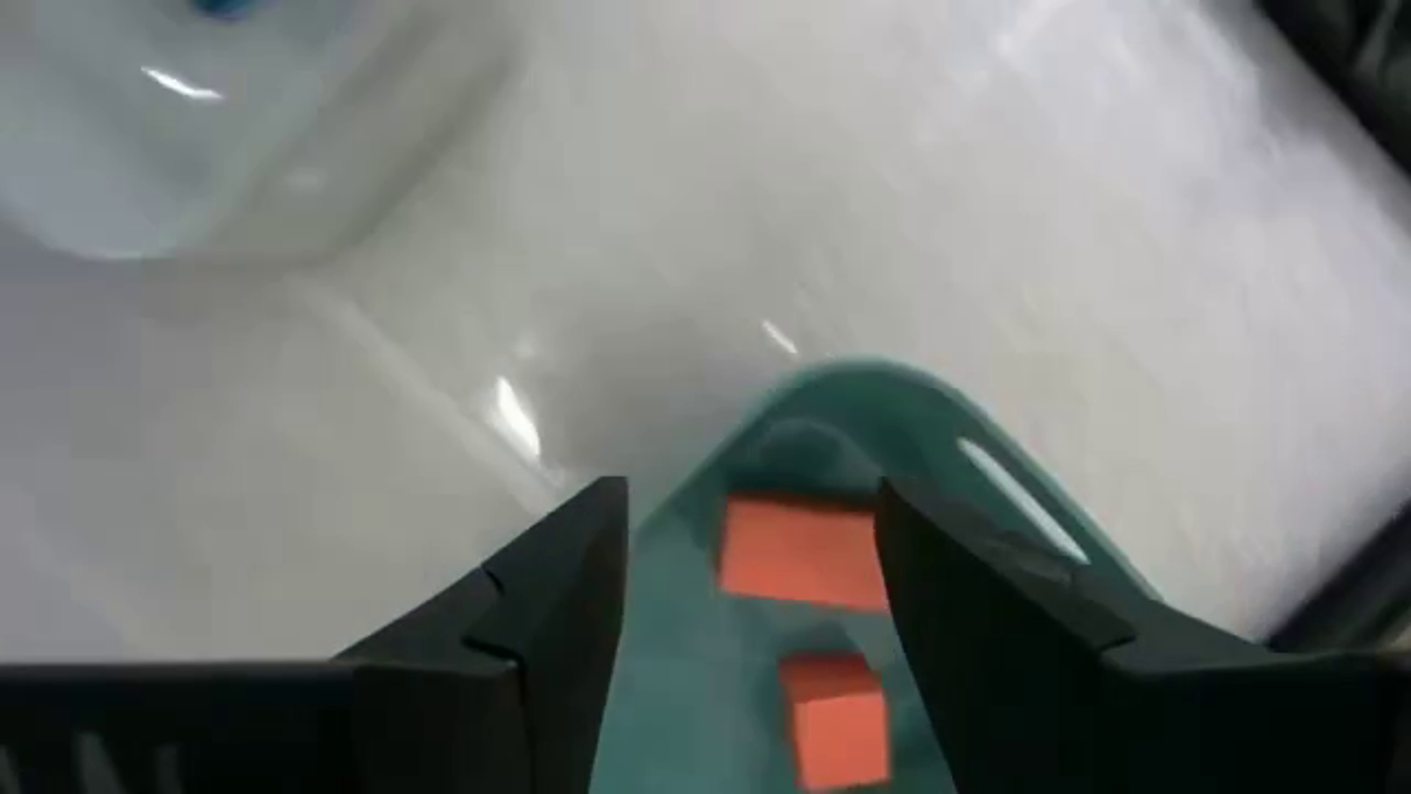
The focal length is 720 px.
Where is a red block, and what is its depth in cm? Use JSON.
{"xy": [801, 550], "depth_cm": 21.8}
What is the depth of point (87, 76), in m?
0.24
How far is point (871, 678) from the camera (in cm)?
21.9
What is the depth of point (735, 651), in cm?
24.6
